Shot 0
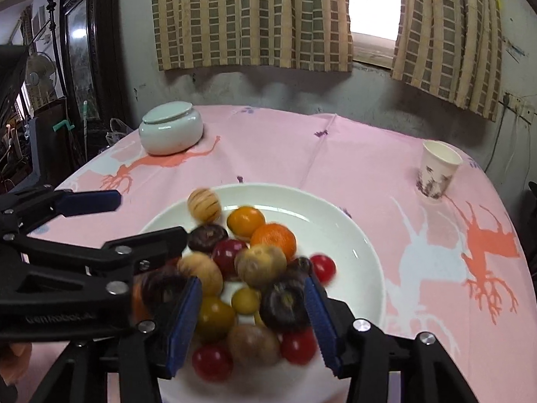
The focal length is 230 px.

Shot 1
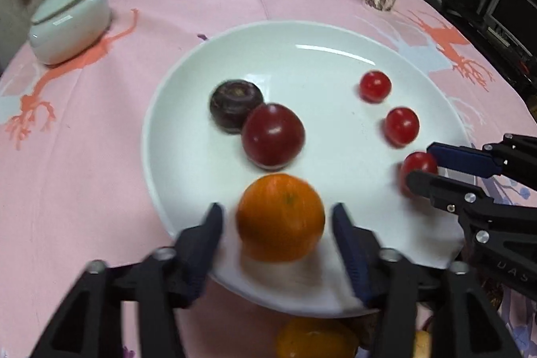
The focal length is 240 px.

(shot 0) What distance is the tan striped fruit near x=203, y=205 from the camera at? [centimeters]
24.8 cm or so.

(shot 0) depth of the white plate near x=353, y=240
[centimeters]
Looks like 23.0 cm.

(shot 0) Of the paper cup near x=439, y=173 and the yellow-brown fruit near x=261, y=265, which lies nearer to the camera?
It looks like the yellow-brown fruit is nearer.

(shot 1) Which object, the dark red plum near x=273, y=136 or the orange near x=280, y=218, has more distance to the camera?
The dark red plum, by depth.

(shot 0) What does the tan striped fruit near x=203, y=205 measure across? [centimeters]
I'd say 3.7 cm.

